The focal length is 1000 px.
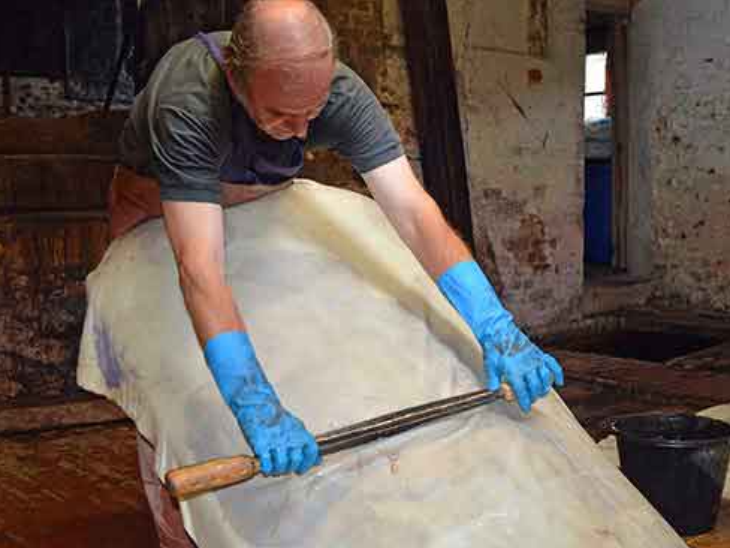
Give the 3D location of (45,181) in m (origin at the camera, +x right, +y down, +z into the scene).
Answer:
(-1.88, -0.54, 6.00)

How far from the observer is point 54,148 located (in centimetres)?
608

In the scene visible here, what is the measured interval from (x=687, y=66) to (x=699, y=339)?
269 cm

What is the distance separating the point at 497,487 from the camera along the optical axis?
6.90 feet

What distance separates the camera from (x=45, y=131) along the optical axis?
6074mm

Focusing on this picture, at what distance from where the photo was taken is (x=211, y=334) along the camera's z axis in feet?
7.44

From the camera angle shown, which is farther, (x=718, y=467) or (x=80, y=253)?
(x=80, y=253)

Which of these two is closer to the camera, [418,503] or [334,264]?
[418,503]

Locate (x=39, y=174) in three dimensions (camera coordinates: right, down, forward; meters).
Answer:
(-1.91, -0.58, 5.99)

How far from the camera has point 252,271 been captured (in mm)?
2618

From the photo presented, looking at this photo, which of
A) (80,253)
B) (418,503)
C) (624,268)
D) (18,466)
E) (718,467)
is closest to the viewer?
(418,503)

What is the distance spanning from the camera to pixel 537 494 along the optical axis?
212 centimetres

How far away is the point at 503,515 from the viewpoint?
205cm

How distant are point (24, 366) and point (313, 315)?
3498 millimetres

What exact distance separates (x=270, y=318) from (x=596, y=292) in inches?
270

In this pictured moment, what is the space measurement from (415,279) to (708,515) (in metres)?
1.52

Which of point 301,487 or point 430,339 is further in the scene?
point 430,339

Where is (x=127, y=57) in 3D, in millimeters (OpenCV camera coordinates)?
(-2847, -2597, 12291)

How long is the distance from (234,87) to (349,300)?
1.97ft

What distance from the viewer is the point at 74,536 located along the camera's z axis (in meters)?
3.63

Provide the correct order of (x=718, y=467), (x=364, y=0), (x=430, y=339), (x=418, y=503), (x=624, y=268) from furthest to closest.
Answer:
(x=624, y=268) > (x=364, y=0) > (x=718, y=467) > (x=430, y=339) > (x=418, y=503)

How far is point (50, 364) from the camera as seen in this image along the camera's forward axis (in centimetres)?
562

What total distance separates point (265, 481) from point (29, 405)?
3411mm
